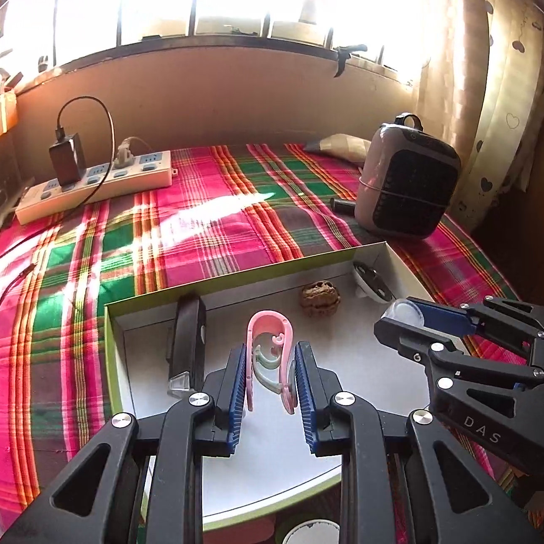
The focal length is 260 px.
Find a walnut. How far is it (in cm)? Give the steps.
Location: (321, 299)
Edge pixels: (300, 305), (339, 293)
Size in pixels = √((339 - 300)² + (305 - 293)²) = 41 px
True size ≈ 3.1 cm
Depth = focal length × true size / size in pixels = 260 × 3.1 / 41 = 19.7 cm
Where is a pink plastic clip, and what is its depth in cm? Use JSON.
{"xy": [270, 335], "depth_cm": 12.1}
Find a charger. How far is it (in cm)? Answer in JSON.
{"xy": [67, 160], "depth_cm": 23.5}
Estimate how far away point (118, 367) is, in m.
0.139
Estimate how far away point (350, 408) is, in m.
0.073
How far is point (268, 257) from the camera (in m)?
0.241
